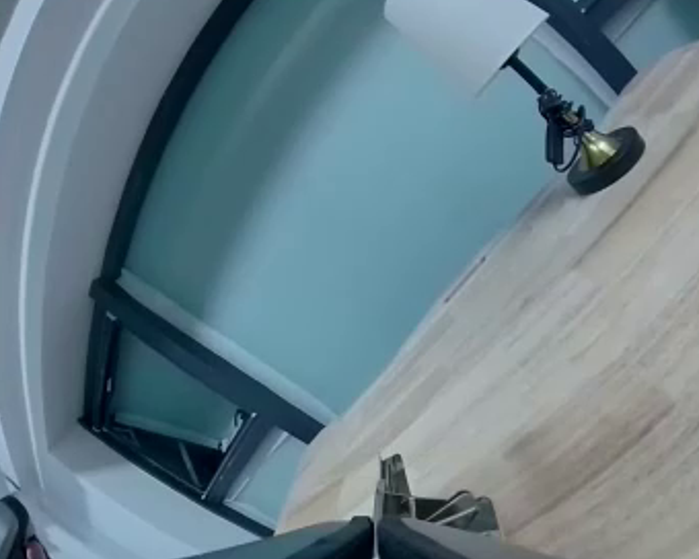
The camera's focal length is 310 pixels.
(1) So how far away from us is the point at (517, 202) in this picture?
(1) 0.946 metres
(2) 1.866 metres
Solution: (1) 0.946 metres
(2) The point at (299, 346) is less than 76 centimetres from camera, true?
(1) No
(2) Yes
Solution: (1) No
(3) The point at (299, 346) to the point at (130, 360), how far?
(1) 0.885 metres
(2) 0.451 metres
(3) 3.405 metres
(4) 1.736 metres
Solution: (1) 0.885 metres
